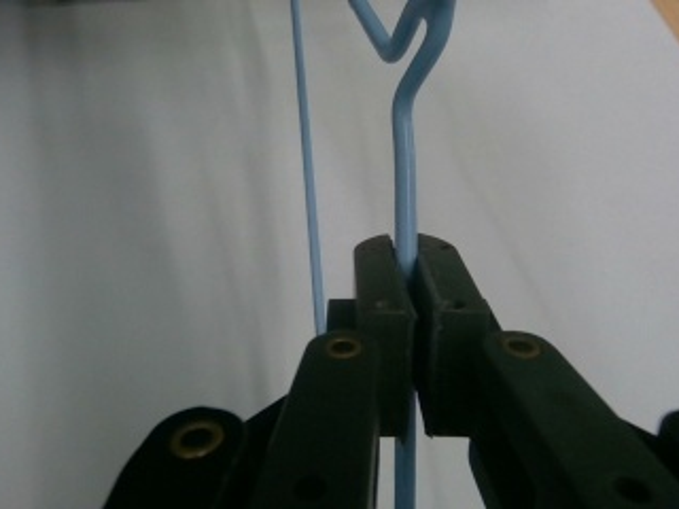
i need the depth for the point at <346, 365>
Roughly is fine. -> 7 cm
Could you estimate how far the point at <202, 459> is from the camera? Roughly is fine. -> 5 cm
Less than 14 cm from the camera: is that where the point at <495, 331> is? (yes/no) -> yes
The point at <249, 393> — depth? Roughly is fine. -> 24 cm
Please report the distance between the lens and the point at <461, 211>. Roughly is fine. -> 28 cm
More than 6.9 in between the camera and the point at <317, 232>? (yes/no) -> yes
